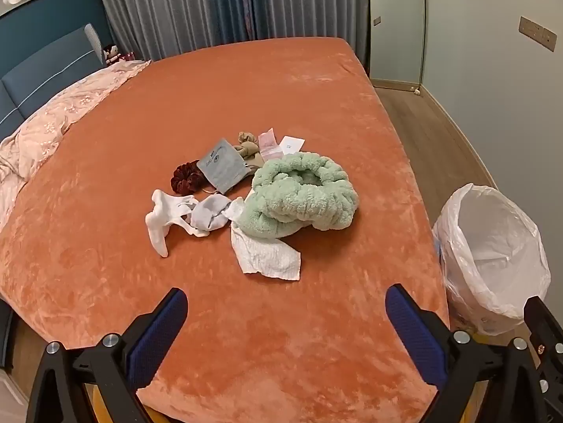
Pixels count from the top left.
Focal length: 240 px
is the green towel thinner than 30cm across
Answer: Yes
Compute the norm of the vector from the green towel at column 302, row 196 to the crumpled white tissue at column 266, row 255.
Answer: 9.6cm
